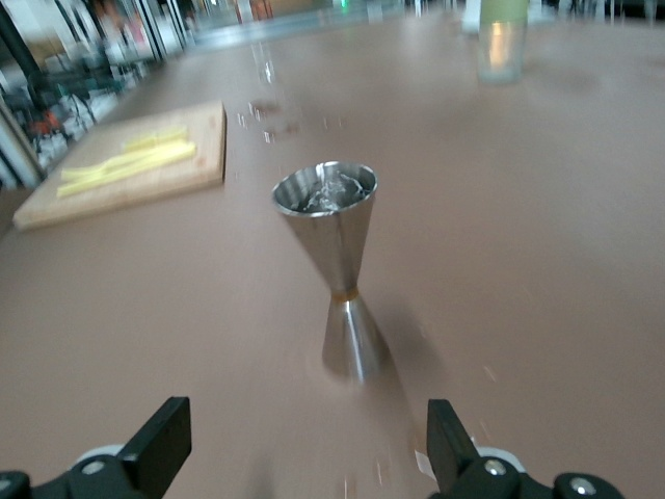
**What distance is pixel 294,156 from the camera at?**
about 0.52m

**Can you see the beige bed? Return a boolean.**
false

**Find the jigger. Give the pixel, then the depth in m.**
335,259, 0.19m

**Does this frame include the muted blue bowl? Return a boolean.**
false

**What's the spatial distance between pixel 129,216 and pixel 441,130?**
about 0.39m

